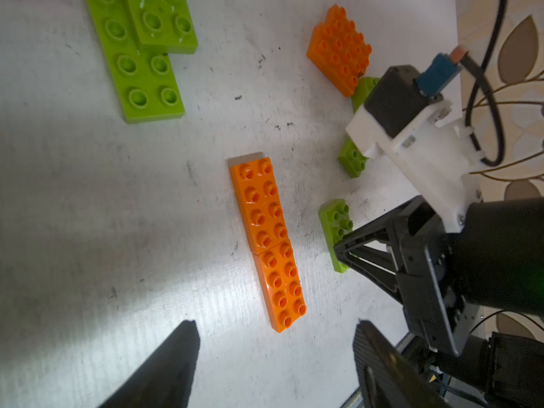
Horizontally in the image, which side of the gripper is the small green square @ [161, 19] on? left
Up or down in the image: which way must the small green square move to reach the orange brick @ [274, 262]? down
Which is it in the photo: is the orange brick @ [274, 262] to the left or to the right of the small green square? right
camera-relative depth of the small green square versus the orange brick @ [274, 262]: closer or farther? closer
